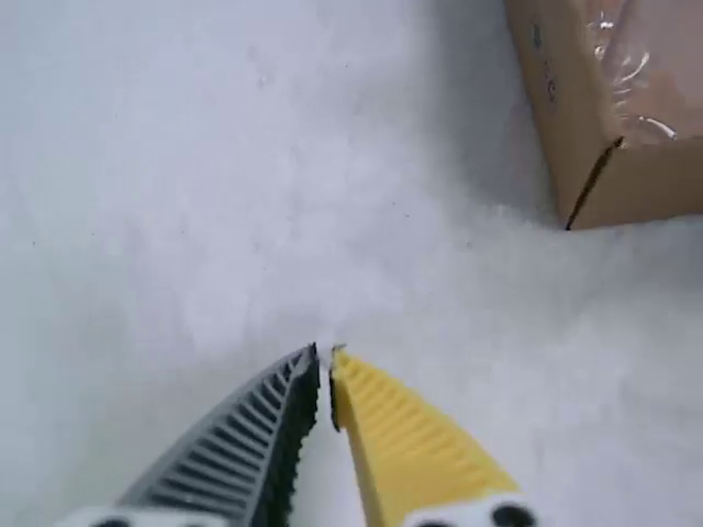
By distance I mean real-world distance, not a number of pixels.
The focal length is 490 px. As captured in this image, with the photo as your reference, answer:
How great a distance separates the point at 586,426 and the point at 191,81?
0.20m

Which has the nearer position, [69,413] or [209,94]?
[69,413]

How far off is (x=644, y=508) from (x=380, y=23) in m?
0.20

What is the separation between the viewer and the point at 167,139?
0.20m

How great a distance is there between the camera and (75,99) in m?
0.22

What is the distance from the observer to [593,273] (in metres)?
0.16

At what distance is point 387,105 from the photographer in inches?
7.71

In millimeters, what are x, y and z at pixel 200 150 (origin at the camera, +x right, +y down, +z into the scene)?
(-62, -46, 201)

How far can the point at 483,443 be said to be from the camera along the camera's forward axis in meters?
0.15

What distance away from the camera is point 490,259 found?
0.555ft

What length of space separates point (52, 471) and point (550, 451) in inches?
6.31

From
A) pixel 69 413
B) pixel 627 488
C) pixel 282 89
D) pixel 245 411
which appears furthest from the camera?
pixel 282 89

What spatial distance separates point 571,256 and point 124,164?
0.17 m

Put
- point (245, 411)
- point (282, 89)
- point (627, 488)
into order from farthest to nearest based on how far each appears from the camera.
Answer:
point (282, 89)
point (627, 488)
point (245, 411)

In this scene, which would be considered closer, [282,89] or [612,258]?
[612,258]

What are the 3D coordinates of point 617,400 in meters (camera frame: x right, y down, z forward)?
(0.079, 0.041, 0.149)

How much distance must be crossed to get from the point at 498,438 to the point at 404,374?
0.03 metres

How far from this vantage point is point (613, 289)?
0.526 ft

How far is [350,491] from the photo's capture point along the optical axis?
151 mm

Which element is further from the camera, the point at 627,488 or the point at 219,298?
the point at 219,298

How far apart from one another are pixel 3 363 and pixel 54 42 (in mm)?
152

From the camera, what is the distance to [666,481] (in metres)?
0.14

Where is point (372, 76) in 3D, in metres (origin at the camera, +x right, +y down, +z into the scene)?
(0.008, -0.077, 0.202)
